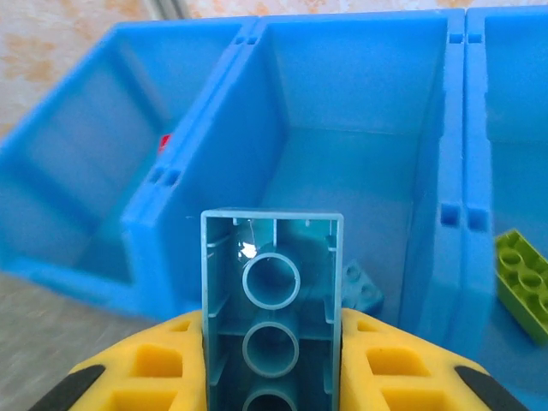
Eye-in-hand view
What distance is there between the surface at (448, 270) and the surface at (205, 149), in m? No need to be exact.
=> 0.15
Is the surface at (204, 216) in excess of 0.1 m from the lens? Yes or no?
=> No
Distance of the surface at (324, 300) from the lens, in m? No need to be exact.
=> 0.08
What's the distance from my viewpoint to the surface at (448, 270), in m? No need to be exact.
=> 0.13
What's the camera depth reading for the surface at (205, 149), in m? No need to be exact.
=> 0.21
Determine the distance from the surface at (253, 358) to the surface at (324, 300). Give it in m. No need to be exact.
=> 0.02
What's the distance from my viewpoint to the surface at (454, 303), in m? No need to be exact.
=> 0.13
